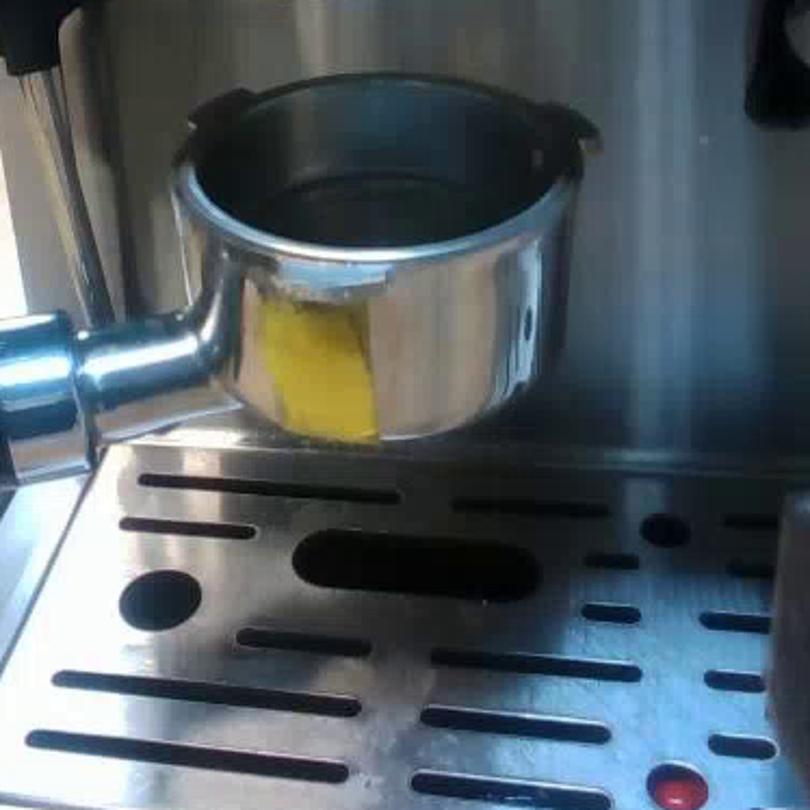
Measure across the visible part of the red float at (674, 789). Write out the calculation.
Actual size ≈ 1.0 cm
Opposite edges: (648, 789), (707, 789)
Apparent size = 707 − 648 = 59 px
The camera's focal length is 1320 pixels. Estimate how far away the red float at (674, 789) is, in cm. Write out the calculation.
Distance = focal length × actual size / apparent size = 1320 × 1.0 / 59 = 22.4 cm
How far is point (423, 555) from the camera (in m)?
0.30
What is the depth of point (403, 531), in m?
0.31
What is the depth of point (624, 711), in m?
0.26
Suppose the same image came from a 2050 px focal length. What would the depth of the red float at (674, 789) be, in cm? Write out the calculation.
Distance = focal length × actual size / apparent size = 2050 × 1.0 / 59 = 34.7 cm
